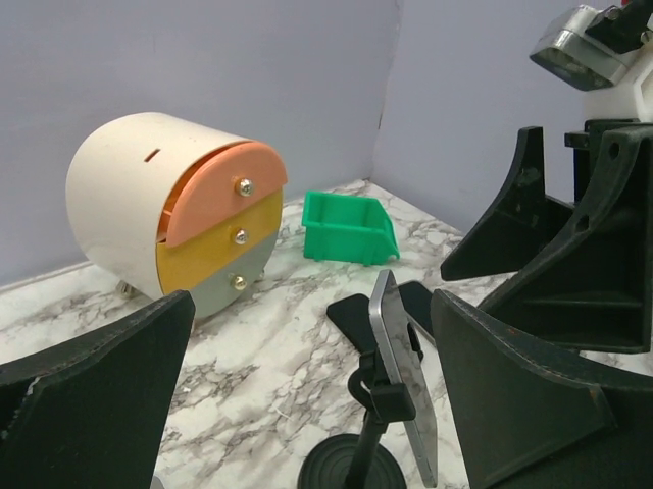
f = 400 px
### What depth would a depth sensor at the camera report for pixel (302, 446)? Tell me briefly.
The camera sees pixel (302, 446) at a depth of 441 millimetres.

### Give the 3D distance separating pixel (211, 229) and pixel (320, 449). Tell me briefly.
Pixel (211, 229) and pixel (320, 449) are 276 millimetres apart.

### For this image, determine the depth of pixel (211, 229). Tell me briefly.
From the lens, pixel (211, 229) is about 473 millimetres away.

### Looking at this photo, what's the depth of pixel (320, 449)? Tell me briefly.
From the viewpoint of this photo, pixel (320, 449) is 427 millimetres away.

### Tell which is farther away: pixel (450, 41) or pixel (137, 319). Tell me briefly.
Of pixel (450, 41) and pixel (137, 319), the one farther from the camera is pixel (450, 41).

### Could you check if pixel (139, 415) is closer to the camera than 50 millimetres? (yes/no)
no

